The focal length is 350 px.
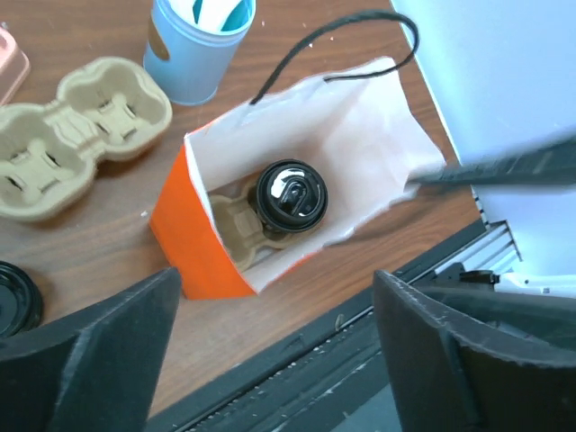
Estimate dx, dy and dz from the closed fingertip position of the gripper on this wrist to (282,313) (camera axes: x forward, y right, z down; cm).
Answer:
(35.5, -0.9, 11.1)

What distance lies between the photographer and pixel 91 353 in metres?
0.083

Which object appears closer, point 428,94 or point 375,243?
point 375,243

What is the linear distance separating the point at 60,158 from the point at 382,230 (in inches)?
19.15

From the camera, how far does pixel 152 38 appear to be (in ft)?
1.337

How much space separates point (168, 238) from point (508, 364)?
374mm

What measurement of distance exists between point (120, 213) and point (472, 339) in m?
0.437

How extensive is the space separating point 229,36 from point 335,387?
19.05 inches

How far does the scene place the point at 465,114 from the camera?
0.788m

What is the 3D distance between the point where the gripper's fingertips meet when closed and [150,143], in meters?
0.326

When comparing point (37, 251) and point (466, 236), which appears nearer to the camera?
point (37, 251)

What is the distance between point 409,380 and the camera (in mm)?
102

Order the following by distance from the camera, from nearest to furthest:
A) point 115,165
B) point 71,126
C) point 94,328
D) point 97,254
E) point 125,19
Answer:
point 94,328 → point 71,126 → point 97,254 → point 115,165 → point 125,19

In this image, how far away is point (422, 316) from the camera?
94mm

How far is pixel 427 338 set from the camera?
0.293 feet

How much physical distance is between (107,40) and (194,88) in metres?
0.136

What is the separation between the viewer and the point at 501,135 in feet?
2.425

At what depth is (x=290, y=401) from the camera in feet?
1.568

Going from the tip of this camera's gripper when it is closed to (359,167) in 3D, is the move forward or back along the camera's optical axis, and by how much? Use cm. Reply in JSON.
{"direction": "forward", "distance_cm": 25.7}

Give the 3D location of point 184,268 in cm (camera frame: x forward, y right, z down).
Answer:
(39.1, -12.2, 5.6)

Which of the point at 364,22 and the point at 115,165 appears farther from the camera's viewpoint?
the point at 364,22

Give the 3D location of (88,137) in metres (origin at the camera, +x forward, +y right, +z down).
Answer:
(0.370, -0.218, -0.087)

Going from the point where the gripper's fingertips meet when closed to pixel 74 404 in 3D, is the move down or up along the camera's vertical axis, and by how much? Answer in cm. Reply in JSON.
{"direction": "down", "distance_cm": 1.7}

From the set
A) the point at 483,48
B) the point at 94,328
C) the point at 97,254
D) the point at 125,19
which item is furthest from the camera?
the point at 483,48

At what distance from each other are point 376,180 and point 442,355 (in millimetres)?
319

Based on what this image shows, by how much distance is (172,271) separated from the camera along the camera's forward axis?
143 millimetres

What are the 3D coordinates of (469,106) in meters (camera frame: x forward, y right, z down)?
(0.778, 0.392, -0.251)
